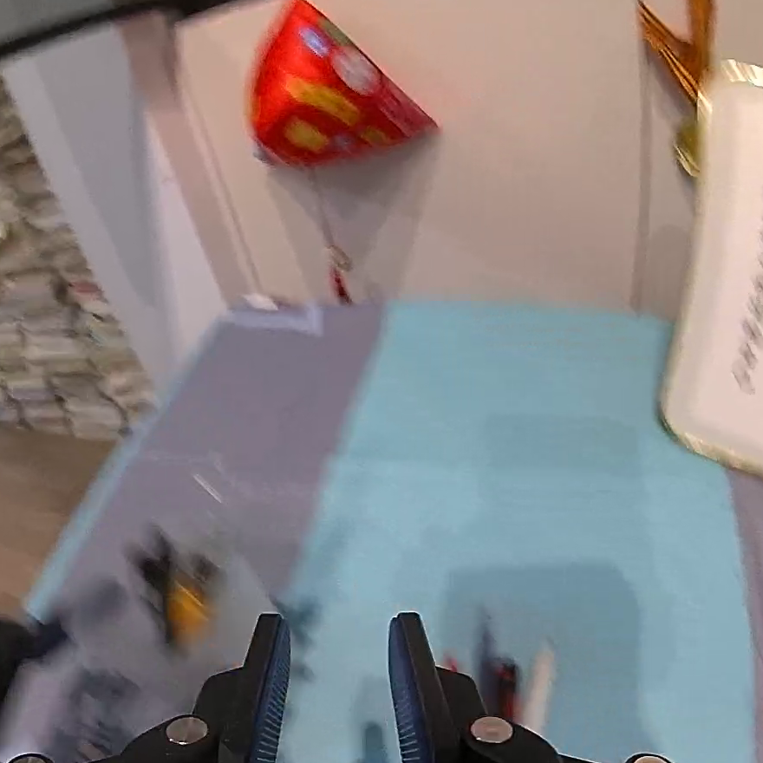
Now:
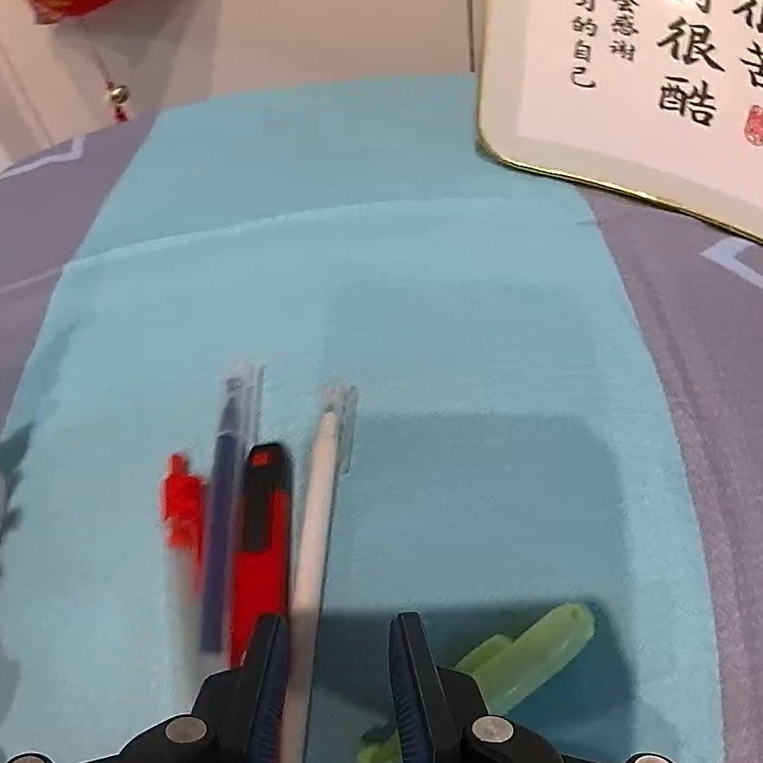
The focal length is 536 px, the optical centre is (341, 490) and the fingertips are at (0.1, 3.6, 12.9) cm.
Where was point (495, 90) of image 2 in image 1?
[680, 373]
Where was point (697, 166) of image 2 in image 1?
out of view
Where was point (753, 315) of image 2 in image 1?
out of view
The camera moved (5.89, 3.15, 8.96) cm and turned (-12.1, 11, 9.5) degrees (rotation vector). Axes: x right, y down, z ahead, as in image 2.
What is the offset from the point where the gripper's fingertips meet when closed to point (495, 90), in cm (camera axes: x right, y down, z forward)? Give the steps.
Same point in image 1: (680, 373)
Lens distortion: too large to triangulate
Estimated depth ≈ 19.0 cm
Right of the camera ≈ 7.1 cm
Down from the camera ≈ -18.6 cm
From the fingertips = (right, down, depth) − fingertips = (7.1, -18.6, 19.0) − (0.1, 3.6, 12.9) = (7.0, -22.2, 6.1) cm
If I closed now, would that point be between the fingertips? no
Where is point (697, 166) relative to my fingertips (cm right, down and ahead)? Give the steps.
Same point in image 1: out of view, so can't triangulate
Estimated depth ≈ 17.0 cm
Right of the camera ≈ 16.2 cm
Down from the camera ≈ -14.8 cm
From the fingertips = (right, down, depth) − fingertips = (16.2, -14.8, 17.0) − (0.1, 3.6, 12.9) = (16.1, -18.4, 4.1) cm
If I closed now, would that point be between the fingertips? no
